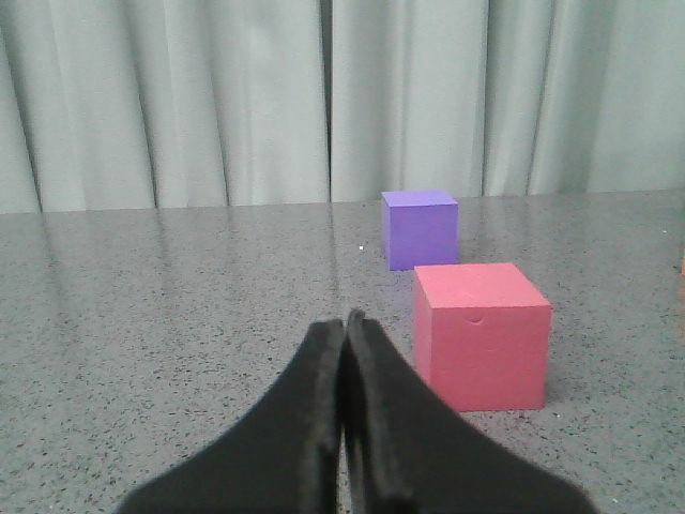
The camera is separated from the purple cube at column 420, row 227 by 463 millimetres.
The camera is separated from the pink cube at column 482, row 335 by 264 millimetres.
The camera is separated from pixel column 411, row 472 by 63 millimetres.
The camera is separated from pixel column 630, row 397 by 283 millimetres.
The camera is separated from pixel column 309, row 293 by 429 millimetres.
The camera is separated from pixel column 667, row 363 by 314 millimetres.
